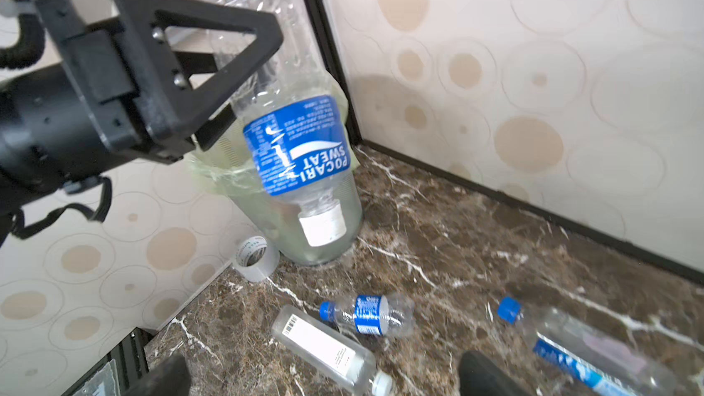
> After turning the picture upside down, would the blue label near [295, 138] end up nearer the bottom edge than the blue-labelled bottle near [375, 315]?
Yes.
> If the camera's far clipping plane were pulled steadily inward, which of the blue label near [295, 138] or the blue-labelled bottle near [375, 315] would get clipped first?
The blue-labelled bottle.
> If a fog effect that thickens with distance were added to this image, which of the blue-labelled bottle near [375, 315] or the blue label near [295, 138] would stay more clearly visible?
The blue label.
